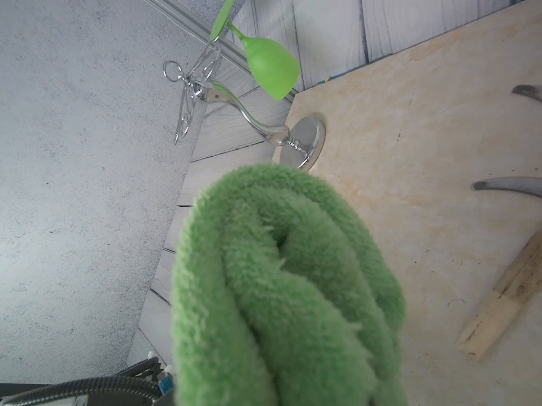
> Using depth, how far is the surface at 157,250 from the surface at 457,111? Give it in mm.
The distance from the surface at 157,250 to the surface at 457,111 is 707 millimeters.
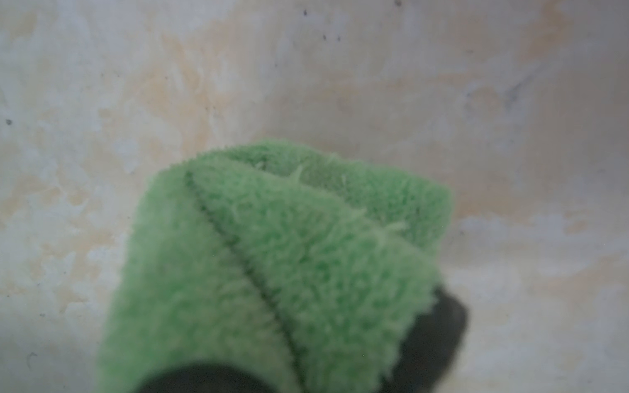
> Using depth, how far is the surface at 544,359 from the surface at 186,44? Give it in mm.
The distance from the surface at 544,359 to the surface at 186,44 is 186 millimeters.
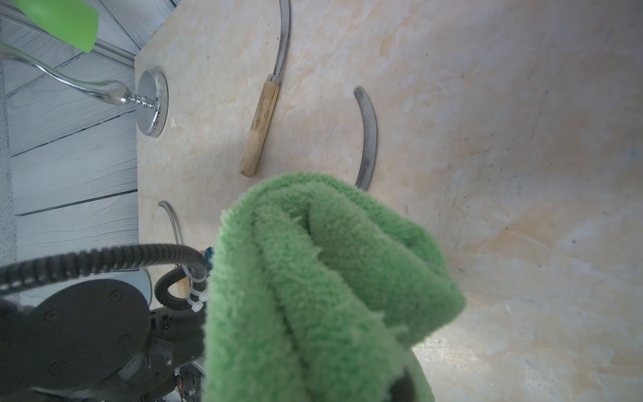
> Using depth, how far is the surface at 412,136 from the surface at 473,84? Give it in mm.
The distance from the surface at 412,136 to the surface at 473,84 is 58 millimeters.
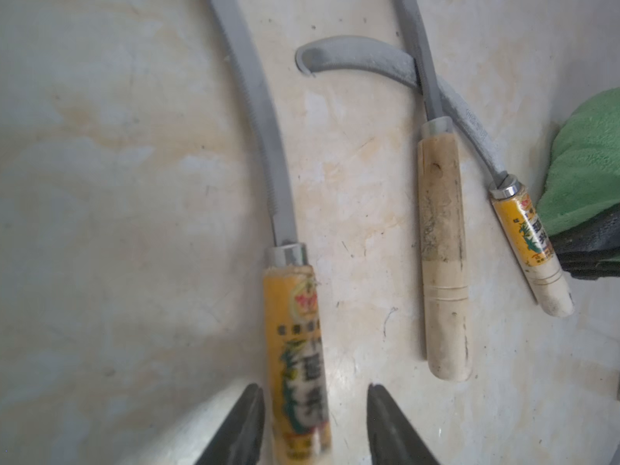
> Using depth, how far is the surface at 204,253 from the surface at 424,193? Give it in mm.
The distance from the surface at 204,253 to the surface at 424,193 is 112 millimeters.
